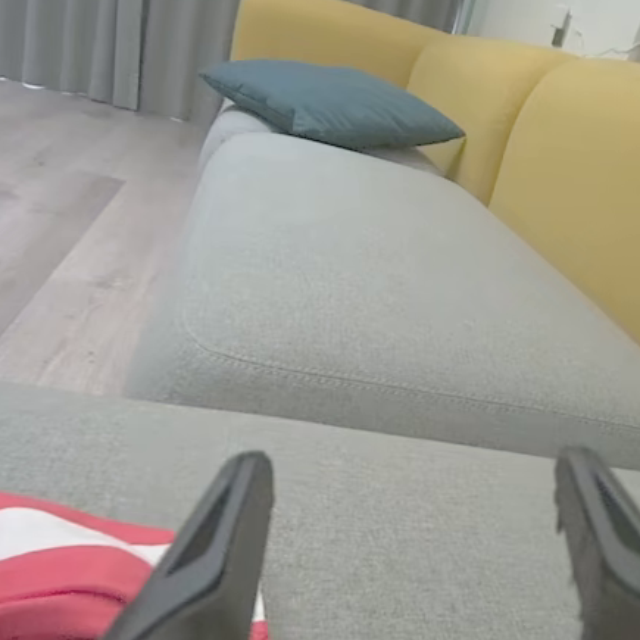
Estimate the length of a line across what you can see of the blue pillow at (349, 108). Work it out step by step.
Real size ≈ 64.9 cm
Opposite edges: (202, 73), (463, 135)
Size in the image = √((463 - 202)² + (135 - 73)²) = 268 px
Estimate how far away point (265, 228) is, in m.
0.810
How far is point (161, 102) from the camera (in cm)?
339.8
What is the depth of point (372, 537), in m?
0.332
